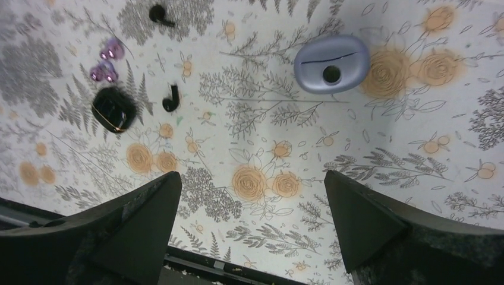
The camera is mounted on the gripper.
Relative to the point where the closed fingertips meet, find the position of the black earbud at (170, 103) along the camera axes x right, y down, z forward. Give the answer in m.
(-0.093, -0.065, 0.139)

